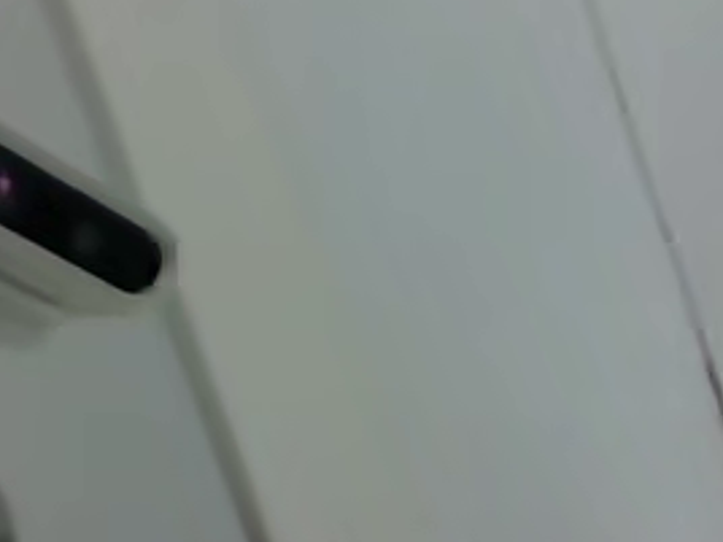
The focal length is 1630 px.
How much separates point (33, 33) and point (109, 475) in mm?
319

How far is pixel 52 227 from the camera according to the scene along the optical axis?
14.78 inches

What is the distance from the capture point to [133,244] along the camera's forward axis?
0.39 m

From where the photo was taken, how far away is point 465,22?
27.33 inches

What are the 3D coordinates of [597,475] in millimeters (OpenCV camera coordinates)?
(107, 93, 733)

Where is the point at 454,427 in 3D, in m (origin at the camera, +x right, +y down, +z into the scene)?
(0.049, 0.082, 0.846)

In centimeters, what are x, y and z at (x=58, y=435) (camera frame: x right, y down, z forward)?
(-22.0, 11.9, 117.5)

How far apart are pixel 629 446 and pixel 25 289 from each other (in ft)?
1.22

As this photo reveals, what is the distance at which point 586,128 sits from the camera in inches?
25.22

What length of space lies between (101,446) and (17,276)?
2.688 ft

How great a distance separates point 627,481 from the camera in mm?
711

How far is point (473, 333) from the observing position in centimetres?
78.9

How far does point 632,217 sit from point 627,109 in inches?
1.76

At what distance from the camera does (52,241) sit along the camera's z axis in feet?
1.23

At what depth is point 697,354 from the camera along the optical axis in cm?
62.8

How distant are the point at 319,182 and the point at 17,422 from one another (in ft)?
1.30

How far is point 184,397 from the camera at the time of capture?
120.1 centimetres
